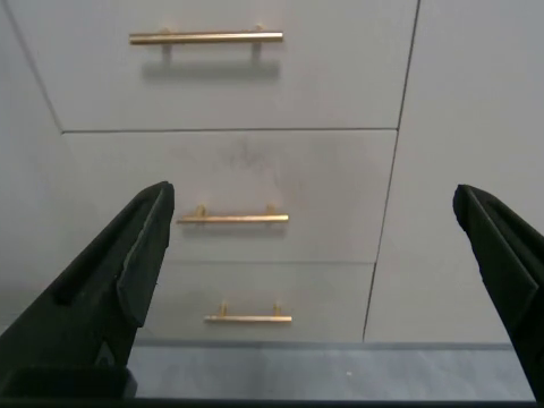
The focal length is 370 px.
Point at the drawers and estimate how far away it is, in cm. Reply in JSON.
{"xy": [228, 85], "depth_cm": 39.8}
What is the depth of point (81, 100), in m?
0.405
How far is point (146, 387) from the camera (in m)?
0.706
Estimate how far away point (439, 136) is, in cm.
44.3
